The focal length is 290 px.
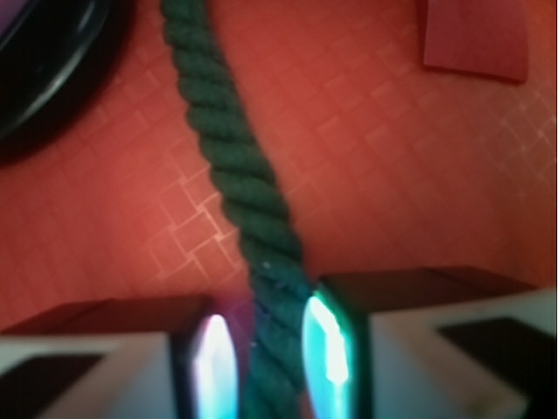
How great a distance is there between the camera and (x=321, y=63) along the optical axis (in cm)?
7.0

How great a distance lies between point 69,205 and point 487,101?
109 mm

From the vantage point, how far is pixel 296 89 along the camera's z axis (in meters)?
0.070

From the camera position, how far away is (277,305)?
2.46 inches

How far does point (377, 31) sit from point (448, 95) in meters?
0.024

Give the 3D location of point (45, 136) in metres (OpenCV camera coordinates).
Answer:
(-0.059, -0.021, 0.073)

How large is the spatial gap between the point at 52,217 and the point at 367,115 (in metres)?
0.083

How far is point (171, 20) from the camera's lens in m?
0.071

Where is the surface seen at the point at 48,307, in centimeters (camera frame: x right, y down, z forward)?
(-5.5, 2.4, 6.9)

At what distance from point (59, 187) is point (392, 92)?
88 mm

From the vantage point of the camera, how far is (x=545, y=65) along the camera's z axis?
0.067 metres

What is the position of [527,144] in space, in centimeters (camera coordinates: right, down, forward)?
(6.5, -1.7, 6.5)

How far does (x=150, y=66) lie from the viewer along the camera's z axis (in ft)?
0.240

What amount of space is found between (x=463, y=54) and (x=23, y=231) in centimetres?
12.2

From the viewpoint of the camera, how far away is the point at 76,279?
0.228 ft

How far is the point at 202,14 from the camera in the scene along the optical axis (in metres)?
0.071

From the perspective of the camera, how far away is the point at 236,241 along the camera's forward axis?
0.068 metres
